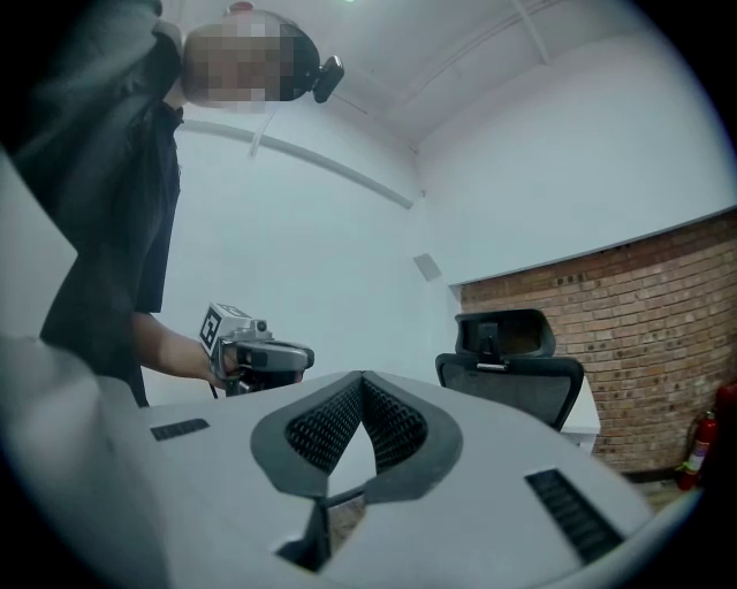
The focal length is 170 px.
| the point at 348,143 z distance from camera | 112.3 cm |
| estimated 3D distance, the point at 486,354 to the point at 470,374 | 12.0 cm |
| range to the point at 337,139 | 106.9 cm |
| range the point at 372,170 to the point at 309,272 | 96.9 cm |
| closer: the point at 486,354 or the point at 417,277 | the point at 486,354 |
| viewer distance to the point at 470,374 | 52.0 cm |
